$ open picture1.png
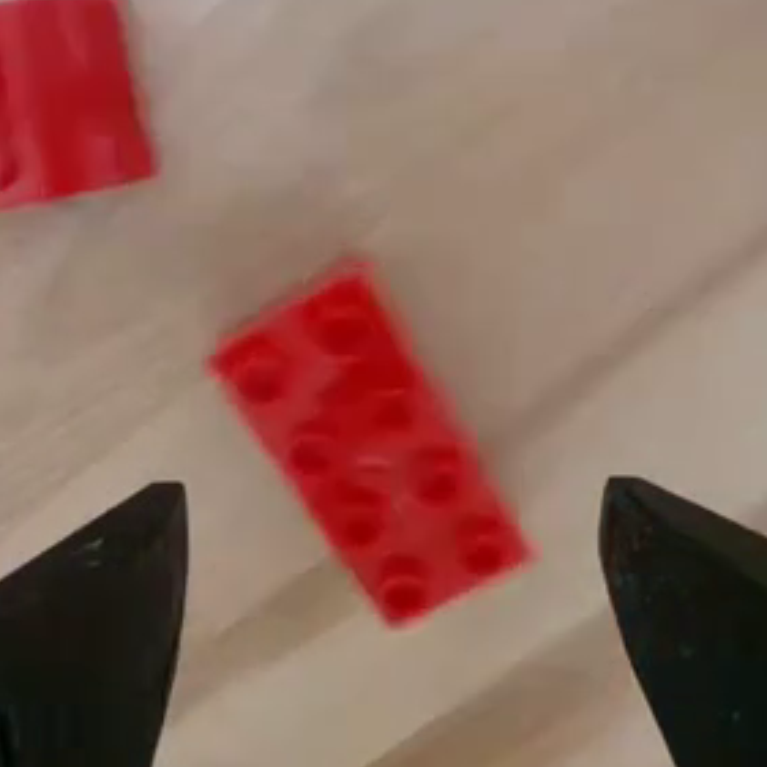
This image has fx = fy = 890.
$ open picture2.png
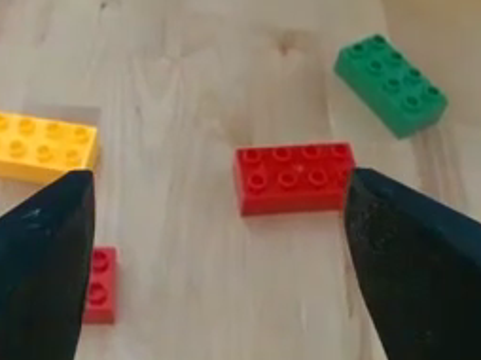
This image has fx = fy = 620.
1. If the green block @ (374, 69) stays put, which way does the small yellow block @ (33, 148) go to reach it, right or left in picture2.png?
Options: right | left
right
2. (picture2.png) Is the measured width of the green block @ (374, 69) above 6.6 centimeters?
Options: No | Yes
No
